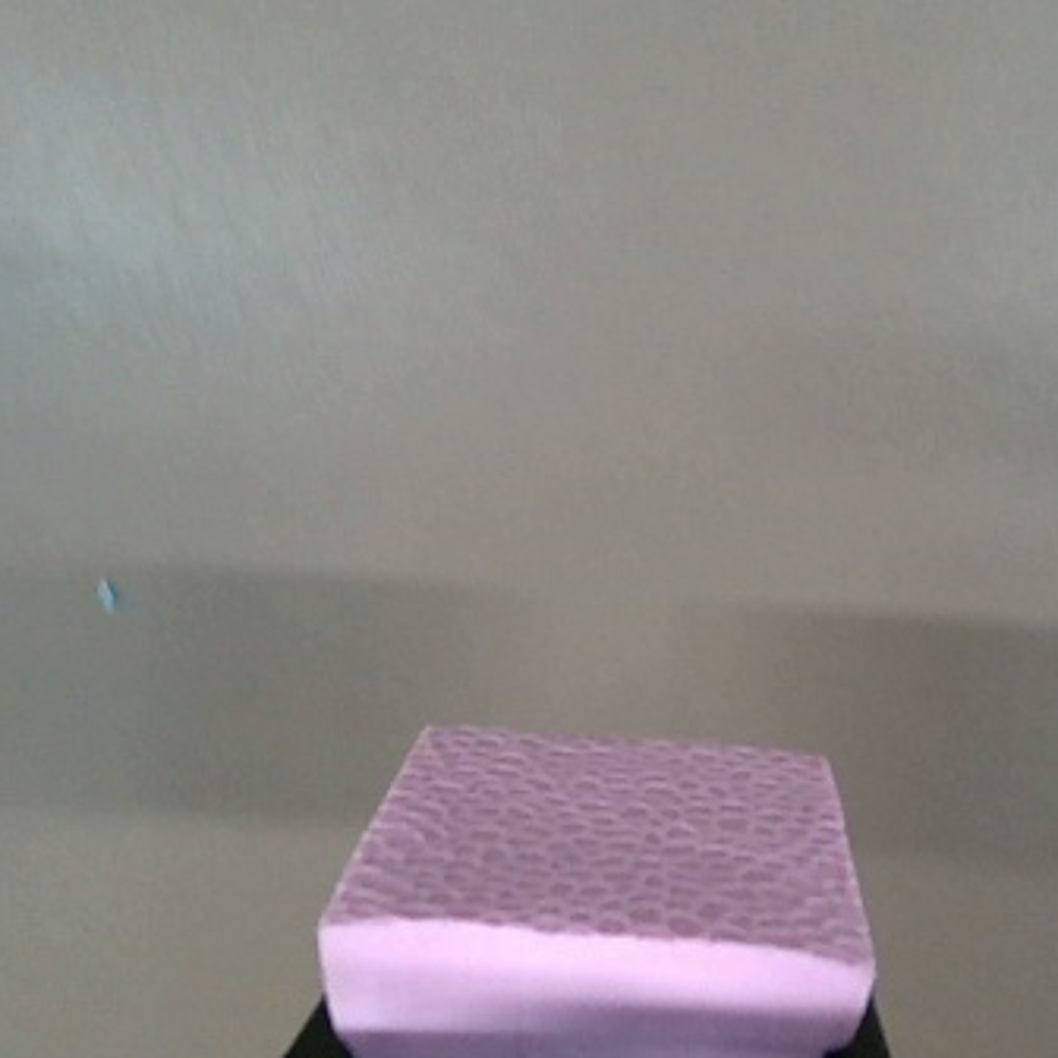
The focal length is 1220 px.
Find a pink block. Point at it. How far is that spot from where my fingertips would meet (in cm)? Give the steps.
Where the fingertips would meet: at (603, 1054), depth ≈ 16.4 cm
Pink block: at (596, 955), depth ≈ 12.4 cm
Forward = object depth - fingertip depth = 12.4 - 16.4 = -4.0 cm
Right of the fingertips ≈ 0.2 cm
Down from the fingertips ≈ -2.5 cm
Total distance = sqrt(forward^2 + right^2 + down^2) = sqrt((-4.0)^2 + 0.2^2 + (-2.5)^2) = 4.7 cm
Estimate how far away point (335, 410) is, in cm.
30.7
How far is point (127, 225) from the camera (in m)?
0.297
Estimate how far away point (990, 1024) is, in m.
0.344
